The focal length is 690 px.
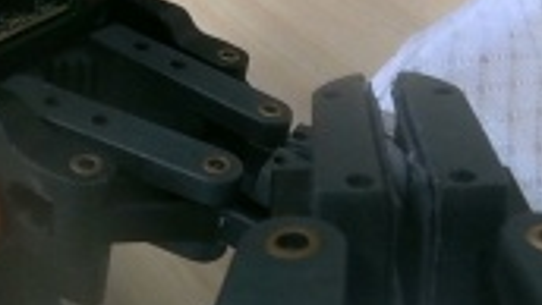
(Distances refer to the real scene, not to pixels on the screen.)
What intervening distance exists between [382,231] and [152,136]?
64 mm

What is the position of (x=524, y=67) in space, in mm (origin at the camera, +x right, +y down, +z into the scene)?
(64, -21, 168)

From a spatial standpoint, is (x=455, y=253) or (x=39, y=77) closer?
(x=455, y=253)

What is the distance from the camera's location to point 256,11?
27.6 cm

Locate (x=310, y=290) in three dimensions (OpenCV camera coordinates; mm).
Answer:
(4, 12, 62)

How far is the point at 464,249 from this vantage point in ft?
0.24

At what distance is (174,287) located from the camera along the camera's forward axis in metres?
0.26

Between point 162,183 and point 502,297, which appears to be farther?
point 162,183

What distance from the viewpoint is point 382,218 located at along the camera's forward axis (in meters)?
0.08

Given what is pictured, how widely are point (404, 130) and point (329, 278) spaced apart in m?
0.03

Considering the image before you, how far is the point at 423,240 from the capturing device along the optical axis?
7.8cm

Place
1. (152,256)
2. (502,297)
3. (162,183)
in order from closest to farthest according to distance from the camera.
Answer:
1. (502,297)
2. (162,183)
3. (152,256)

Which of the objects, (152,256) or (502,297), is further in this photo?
(152,256)

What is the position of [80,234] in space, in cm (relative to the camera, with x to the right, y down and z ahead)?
(-3.3, 1.4, 12.5)

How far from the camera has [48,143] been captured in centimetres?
12.4

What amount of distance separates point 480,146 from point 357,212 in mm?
18

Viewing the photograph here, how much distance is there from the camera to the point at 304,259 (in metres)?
0.07

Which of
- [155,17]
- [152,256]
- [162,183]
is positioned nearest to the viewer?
[162,183]

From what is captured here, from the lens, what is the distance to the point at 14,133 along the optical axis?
0.12 meters

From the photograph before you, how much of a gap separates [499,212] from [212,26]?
234 mm

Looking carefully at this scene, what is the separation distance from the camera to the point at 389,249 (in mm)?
77

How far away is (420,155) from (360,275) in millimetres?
16
